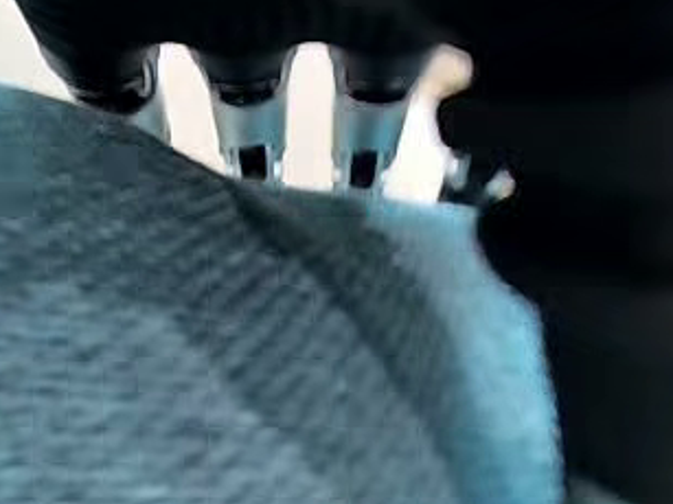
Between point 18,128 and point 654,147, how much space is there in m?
0.08

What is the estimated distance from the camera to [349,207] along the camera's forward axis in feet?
0.36

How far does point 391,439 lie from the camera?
3.52 inches

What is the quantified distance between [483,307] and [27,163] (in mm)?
68

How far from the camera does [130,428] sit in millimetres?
76

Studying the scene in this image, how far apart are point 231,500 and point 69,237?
39mm

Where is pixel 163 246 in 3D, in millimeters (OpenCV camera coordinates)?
(-23, 0, 93)

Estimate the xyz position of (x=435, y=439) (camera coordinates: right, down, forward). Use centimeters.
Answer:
(1.4, 2.6, 9.2)

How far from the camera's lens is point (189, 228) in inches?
3.79

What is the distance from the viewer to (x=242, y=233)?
0.330ft

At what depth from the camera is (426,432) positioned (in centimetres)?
9.2

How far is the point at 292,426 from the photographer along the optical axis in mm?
84

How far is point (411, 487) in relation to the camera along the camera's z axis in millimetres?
86

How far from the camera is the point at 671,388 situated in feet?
0.19

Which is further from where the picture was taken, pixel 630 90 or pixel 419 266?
pixel 419 266

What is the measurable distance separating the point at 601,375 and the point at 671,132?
0.072 ft

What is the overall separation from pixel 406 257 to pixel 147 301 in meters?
0.04

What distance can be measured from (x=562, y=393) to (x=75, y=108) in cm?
7.8

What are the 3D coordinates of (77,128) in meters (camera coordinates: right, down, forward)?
(-0.036, -0.016, 0.101)
